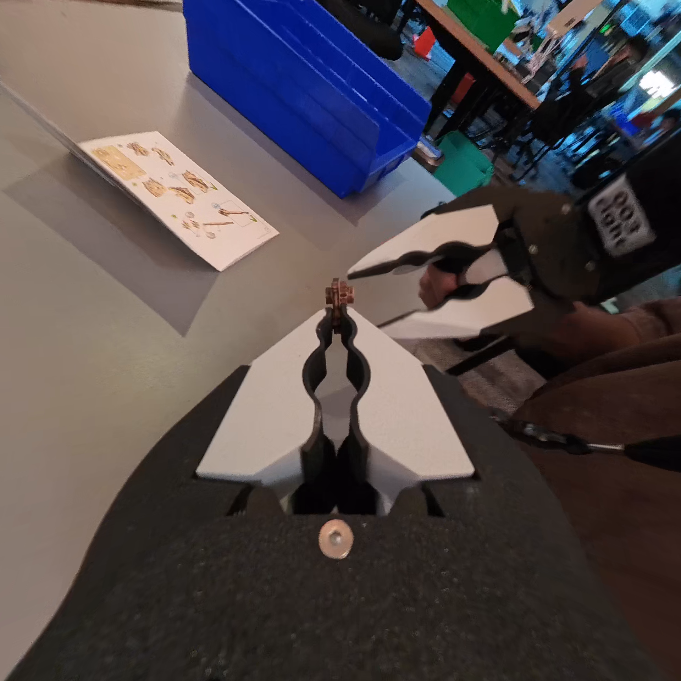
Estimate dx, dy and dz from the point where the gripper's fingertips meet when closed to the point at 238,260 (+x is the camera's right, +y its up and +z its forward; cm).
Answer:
(-9.8, 6.2, 12.1)

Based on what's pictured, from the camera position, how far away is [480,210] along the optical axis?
0.176m

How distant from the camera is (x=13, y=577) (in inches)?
5.24

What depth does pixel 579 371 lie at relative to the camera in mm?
301

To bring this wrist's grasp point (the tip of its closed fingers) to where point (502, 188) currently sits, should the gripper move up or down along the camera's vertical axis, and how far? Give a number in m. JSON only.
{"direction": "up", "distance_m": 0.082}

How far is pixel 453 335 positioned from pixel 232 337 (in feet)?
0.554

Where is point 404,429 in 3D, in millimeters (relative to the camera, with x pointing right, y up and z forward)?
(17, -23, 74)

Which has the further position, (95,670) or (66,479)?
(66,479)

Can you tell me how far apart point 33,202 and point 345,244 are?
0.276 meters

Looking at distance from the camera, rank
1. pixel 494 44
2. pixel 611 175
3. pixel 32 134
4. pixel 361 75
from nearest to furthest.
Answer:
pixel 32 134, pixel 361 75, pixel 494 44, pixel 611 175

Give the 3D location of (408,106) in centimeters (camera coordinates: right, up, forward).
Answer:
(10.7, 36.8, 45.0)

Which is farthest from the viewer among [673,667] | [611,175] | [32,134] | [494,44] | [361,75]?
[611,175]

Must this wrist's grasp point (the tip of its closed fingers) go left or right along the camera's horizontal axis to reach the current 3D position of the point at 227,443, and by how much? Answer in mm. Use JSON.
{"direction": "left", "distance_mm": 28}

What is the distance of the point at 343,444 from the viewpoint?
231 millimetres

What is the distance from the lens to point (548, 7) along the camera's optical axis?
3793 mm

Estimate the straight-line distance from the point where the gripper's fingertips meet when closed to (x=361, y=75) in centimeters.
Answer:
49.9

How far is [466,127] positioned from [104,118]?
383.5 cm

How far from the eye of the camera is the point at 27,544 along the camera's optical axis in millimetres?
139

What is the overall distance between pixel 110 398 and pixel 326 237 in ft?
0.863

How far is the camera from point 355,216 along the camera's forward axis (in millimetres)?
393

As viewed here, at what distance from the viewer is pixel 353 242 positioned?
0.363 metres

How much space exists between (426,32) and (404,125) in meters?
5.141

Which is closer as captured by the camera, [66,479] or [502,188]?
[66,479]

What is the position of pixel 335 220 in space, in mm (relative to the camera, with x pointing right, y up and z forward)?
(-7, 155, 368)

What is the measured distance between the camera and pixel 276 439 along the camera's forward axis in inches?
2.81

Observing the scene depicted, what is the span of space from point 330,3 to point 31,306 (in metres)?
2.387

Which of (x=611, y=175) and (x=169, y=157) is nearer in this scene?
(x=169, y=157)
